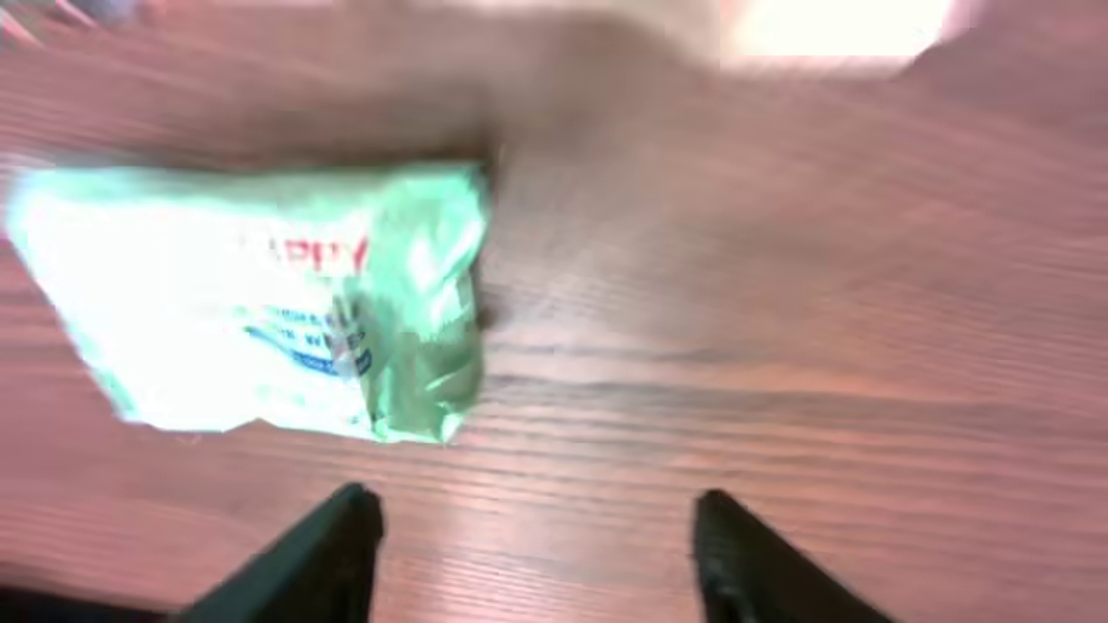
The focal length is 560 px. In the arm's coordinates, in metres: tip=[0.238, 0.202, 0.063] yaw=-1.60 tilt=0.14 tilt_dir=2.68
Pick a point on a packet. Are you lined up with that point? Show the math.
Packet: at (260, 295)
Where the gripper would land: (565, 300)
Gap right in the picture ≈ -0.069 m
Gap up in the picture ≈ 0.014 m
Picture right, in the arm's axes = (cos(yaw), sin(yaw)) = (cos(-1.60), sin(-1.60)) = (-0.029, -1.000)
Picture up, in the arm's axes = (-sin(yaw), cos(yaw)) = (1.000, -0.029)
Move = gap right × picture right + gap up × picture up = -0.069 × (-0.029, -1.000) + 0.014 × (1.000, -0.029) = (0.016, 0.069) m
New position = tip + move = (0.238, 0.202) + (0.016, 0.069) = (0.254, 0.271) m
Length of the move = √(0.016² + 0.069²) = 0.071 m
Lined up (within 0.02 m)? 0.071 ≥ 0.02, so no
